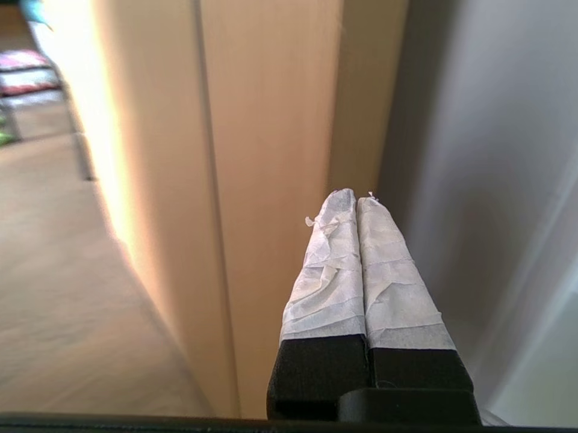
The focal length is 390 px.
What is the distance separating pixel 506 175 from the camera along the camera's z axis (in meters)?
0.437

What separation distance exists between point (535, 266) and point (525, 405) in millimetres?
433

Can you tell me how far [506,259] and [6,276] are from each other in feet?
4.320

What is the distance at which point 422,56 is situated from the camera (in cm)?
44.4

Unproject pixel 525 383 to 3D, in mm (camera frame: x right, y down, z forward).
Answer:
(475, 338, 758)

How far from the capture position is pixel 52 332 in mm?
1042

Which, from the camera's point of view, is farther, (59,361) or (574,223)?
(59,361)

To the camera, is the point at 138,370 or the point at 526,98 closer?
the point at 526,98

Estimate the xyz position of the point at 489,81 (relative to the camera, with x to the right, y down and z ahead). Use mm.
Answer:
(212, -144, 406)

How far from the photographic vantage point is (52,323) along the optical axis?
3.484ft

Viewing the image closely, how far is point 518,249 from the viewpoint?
46.7 cm

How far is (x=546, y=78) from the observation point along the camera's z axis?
0.369 metres

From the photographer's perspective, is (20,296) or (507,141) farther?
(20,296)

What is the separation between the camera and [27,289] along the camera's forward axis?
115.8cm

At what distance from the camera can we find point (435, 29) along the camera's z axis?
1.384 ft

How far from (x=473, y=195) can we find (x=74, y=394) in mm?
938

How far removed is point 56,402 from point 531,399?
39.56 inches
